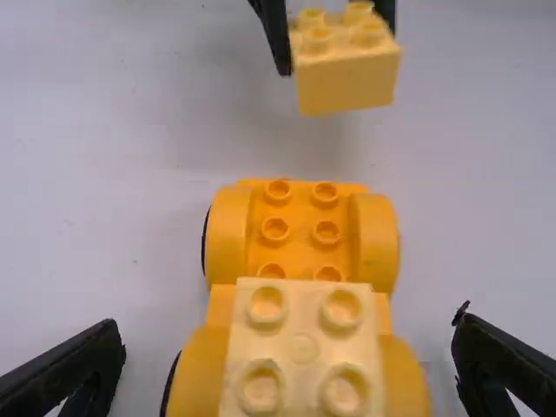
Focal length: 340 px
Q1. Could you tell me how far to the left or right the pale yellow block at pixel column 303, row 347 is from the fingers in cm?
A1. Right by 0.3 cm.

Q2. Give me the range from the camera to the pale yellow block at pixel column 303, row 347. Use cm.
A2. 7.0 cm.

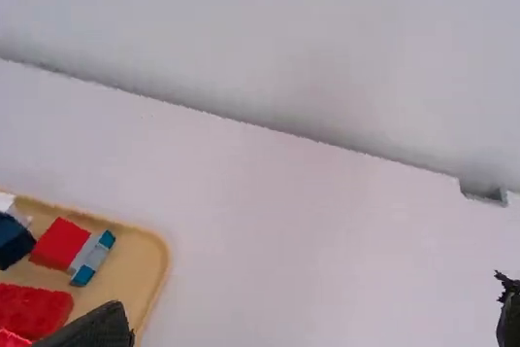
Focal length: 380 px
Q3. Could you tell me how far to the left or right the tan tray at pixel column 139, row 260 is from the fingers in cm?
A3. Left by 15.4 cm.

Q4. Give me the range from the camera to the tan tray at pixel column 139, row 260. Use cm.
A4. 33.4 cm.

